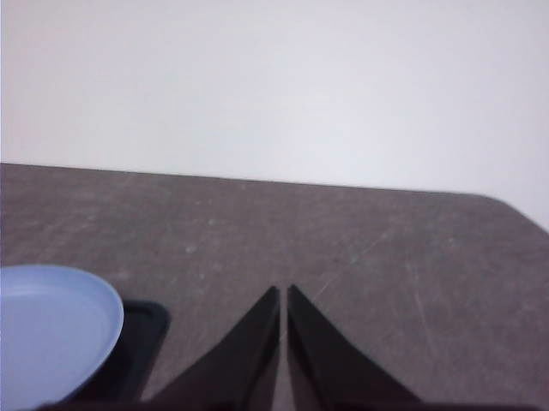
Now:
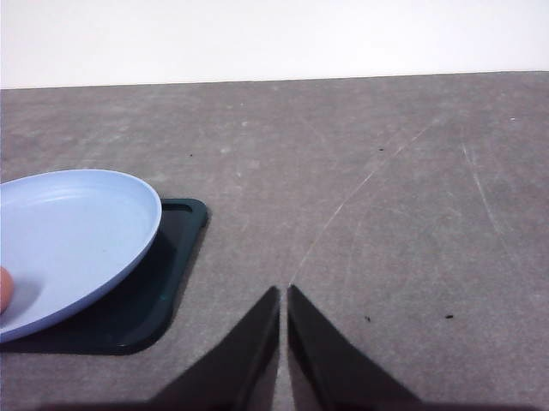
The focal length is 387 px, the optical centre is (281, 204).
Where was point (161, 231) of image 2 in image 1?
[121, 337]
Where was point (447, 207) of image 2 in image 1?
[391, 327]
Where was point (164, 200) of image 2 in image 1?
[125, 302]
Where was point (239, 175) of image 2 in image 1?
[202, 277]
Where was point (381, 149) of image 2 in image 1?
[335, 260]
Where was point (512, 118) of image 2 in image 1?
[450, 239]
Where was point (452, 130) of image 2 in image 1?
[398, 246]
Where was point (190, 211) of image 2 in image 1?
[150, 315]
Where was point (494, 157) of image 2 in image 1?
[433, 278]
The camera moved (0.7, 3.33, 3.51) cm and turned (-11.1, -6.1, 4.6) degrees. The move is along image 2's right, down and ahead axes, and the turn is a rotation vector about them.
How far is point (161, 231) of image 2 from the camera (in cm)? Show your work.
Same point in image 1: (121, 337)
Lens distortion: small
With the camera's turn undone = (121, 337) rotated by (11.1, 6.1, -4.6) degrees = (181, 264)
Parallax in y = 264 - 231 = 33 px
Pixels from centre = 264 - 204 = 60 px
Depth = (focal length × move down - pixels from centre × move ahead) / parallax = (387 × 3.33 - 60 × 3.51) / 33 = (1288.71 - 210.6) / 33 = 1078.11 / 33 = 32.7 cm
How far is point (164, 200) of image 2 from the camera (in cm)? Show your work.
Same point in image 1: (125, 302)
Lens distortion: small
With the camera's turn undone = (125, 302) rotated by (11.1, 6.1, -4.6) degrees = (180, 233)
Parallax in y = 233 - 200 = 33 px
Pixels from centre = 233 - 204 = 29 px
Depth = (focal length × move down - pixels from centre × move ahead) / parallax = (387 × 3.33 - 29 × 3.51) / 33 = (1288.71 - 101.79) / 33 = 1186.92 / 33 = 36.0 cm
